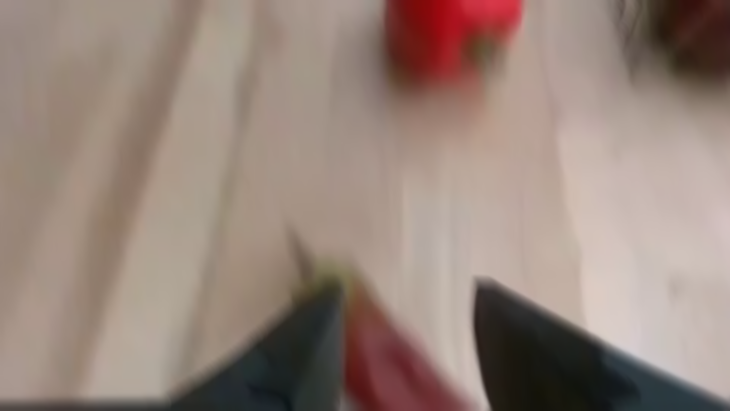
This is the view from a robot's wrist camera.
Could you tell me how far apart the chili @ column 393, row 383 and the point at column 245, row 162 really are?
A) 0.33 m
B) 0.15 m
B) 0.15 m
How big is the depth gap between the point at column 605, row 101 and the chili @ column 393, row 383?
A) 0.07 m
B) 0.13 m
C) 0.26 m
B) 0.13 m
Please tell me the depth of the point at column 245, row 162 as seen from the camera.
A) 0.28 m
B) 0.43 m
A) 0.28 m
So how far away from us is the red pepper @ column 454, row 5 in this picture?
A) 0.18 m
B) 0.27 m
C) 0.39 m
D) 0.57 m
B) 0.27 m
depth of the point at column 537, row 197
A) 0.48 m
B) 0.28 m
B) 0.28 m
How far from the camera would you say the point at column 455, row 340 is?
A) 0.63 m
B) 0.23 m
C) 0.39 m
B) 0.23 m
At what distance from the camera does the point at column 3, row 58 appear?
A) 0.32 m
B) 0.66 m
A) 0.32 m
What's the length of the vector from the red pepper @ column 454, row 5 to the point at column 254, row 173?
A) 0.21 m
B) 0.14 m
B) 0.14 m
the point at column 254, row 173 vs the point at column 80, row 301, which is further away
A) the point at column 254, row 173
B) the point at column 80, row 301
A) the point at column 254, row 173
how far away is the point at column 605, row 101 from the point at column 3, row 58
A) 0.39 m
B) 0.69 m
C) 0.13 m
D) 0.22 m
A) 0.39 m
